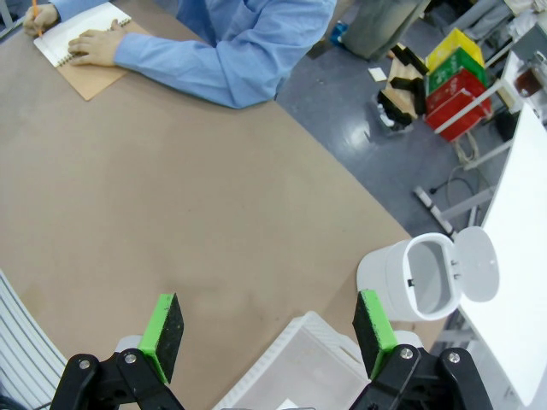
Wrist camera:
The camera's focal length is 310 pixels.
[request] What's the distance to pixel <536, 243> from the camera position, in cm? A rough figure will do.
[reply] about 76 cm
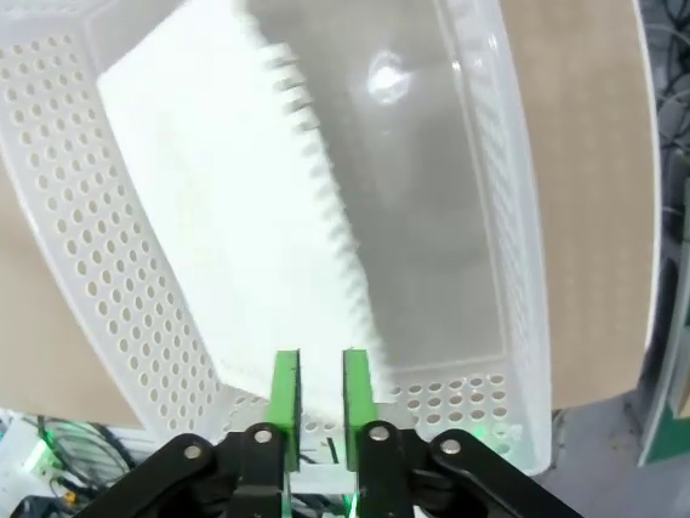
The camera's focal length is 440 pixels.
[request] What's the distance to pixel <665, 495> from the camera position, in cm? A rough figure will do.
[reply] about 151 cm
